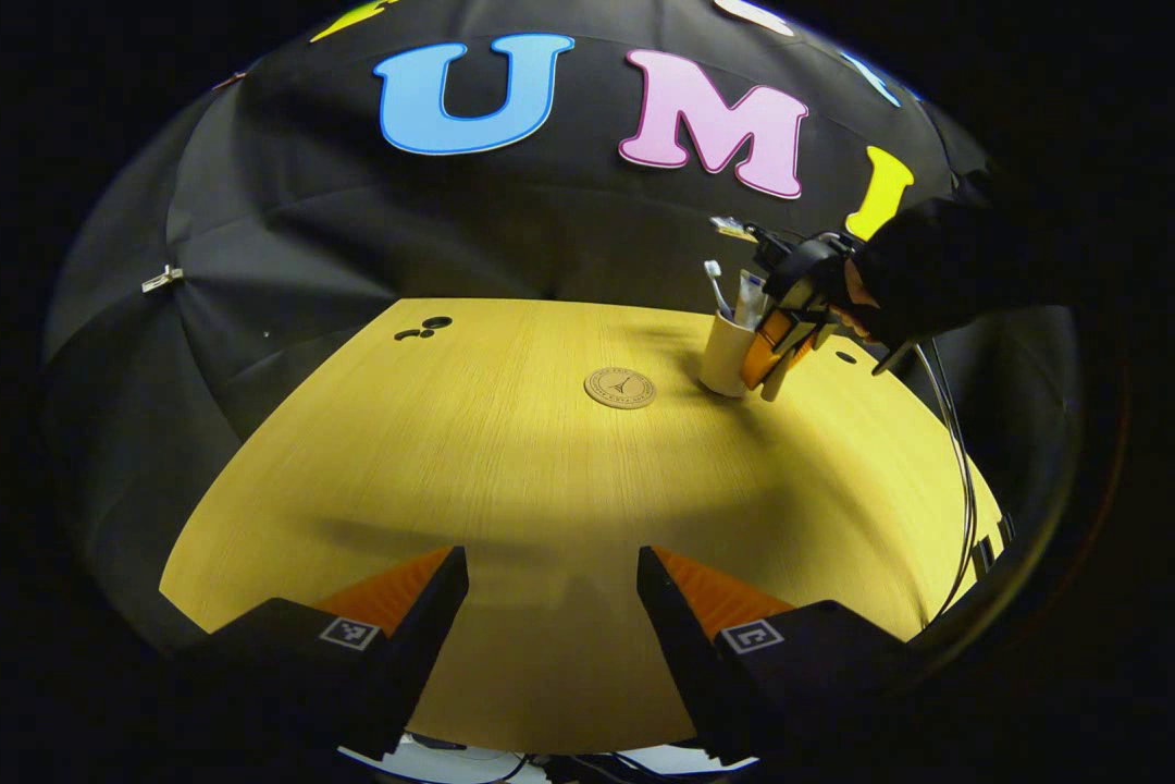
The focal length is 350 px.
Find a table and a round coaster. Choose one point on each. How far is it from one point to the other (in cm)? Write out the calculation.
Table: at (471, 468), depth ≈ 29.8 cm
Round coaster: at (621, 388), depth ≈ 41.5 cm
Difference across the image ≈ 17.6 cm
Depth difference = 41.5 - 29.8 = 11.7 cm
Distance = √(difference across the image² + depth difference²) = √(17.6² + 11.7²) = 21.1 cm
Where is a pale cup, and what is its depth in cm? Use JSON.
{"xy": [725, 357], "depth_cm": 38.5}
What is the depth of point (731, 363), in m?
0.383
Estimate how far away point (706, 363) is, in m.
0.417
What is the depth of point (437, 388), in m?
0.398
